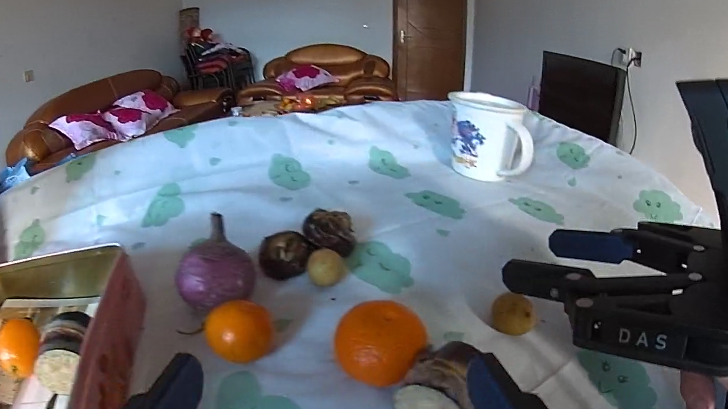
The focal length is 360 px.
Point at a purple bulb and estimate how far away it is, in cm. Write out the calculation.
Location: (215, 271)
Edges: (177, 291), (241, 248)
Size in pixels = √((241 - 177)² + (291 - 248)²) = 77 px
Physical size ≈ 4.7 cm
Depth = focal length · physical size / size in pixels = 360 · 4.7 / 77 = 22.0 cm
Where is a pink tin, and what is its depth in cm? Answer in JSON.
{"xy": [108, 327], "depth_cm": 16.5}
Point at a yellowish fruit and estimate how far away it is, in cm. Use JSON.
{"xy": [326, 267], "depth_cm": 23.8}
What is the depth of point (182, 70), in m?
3.68
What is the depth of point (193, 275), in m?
0.20
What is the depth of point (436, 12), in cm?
334.9
